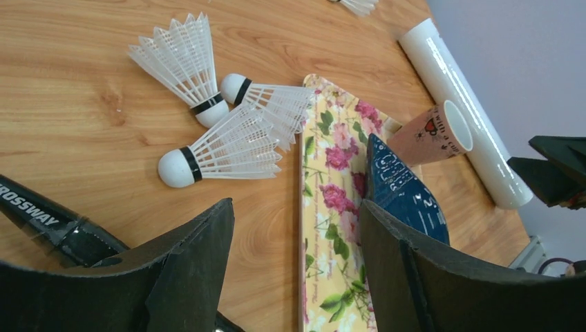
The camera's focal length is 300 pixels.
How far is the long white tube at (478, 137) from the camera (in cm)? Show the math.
Real size ≈ 39.0 cm
Opposite edges: (413, 28), (519, 206)
Size in the image = sqrt((519 - 413)^2 + (206 - 28)^2) = 207 px
Depth = focal length * real size / size in the image = 300 * 39.0 / 207 = 56.5 cm
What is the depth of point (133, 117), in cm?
21.2
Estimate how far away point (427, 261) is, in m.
0.07
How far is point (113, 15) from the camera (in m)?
0.23
